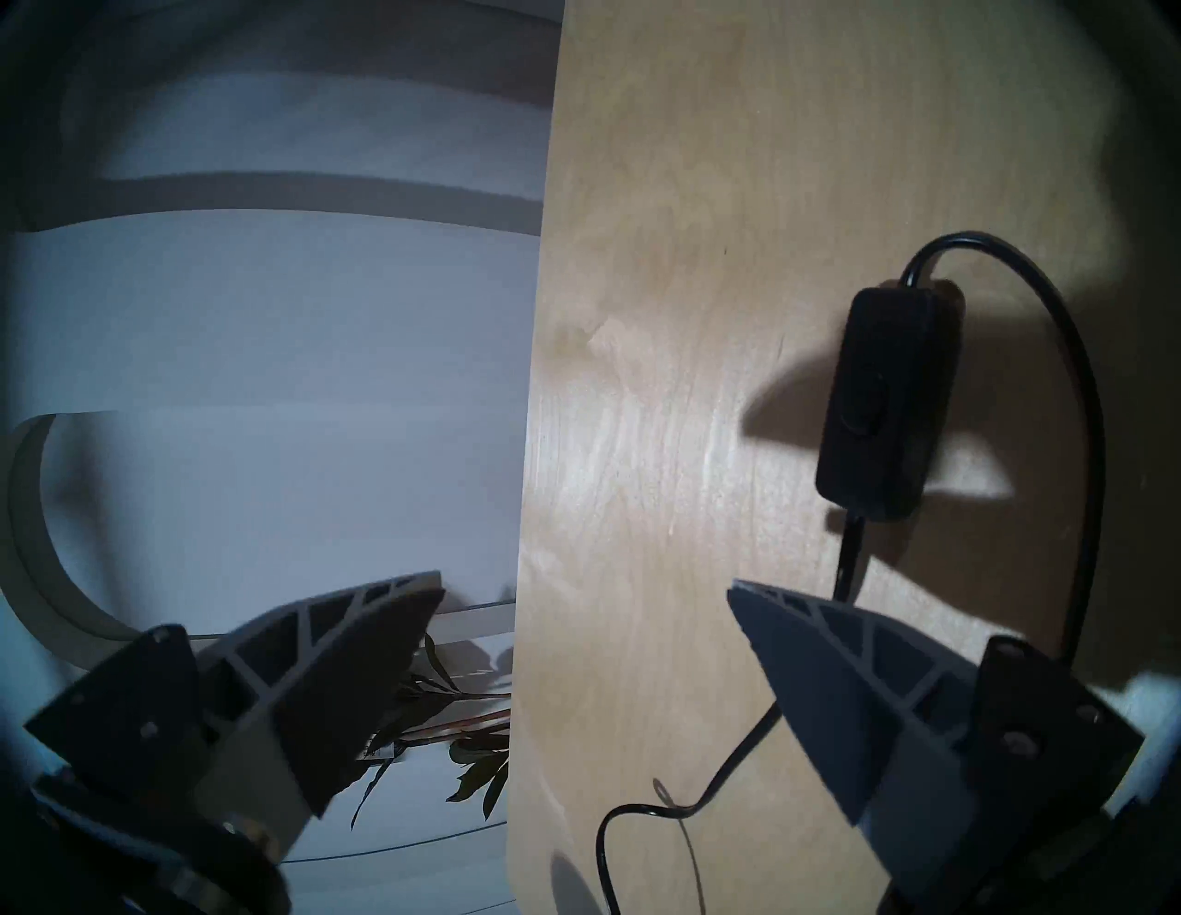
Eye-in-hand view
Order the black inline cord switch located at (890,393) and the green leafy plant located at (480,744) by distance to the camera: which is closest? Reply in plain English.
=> The black inline cord switch is the nearer one.
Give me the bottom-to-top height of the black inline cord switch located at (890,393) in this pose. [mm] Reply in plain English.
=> It's 19 mm tall.
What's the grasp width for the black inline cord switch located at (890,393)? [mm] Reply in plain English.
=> Probably around 29 mm.
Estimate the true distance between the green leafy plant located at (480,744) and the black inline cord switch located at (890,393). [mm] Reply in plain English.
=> Around 1699 mm.
